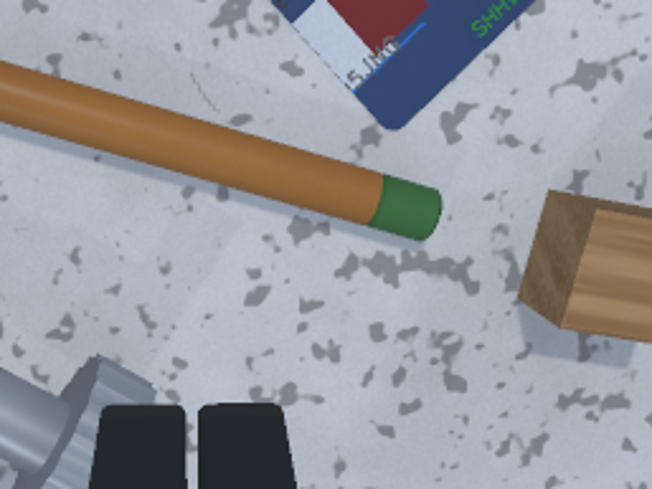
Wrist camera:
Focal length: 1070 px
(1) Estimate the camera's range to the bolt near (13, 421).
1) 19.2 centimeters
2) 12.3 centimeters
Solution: 1
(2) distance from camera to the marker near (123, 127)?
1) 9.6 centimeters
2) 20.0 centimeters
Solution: 2
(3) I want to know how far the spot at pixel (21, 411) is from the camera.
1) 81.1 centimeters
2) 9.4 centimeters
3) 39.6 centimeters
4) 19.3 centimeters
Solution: 4
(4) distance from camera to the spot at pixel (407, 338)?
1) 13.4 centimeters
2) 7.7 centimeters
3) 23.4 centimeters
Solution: 3
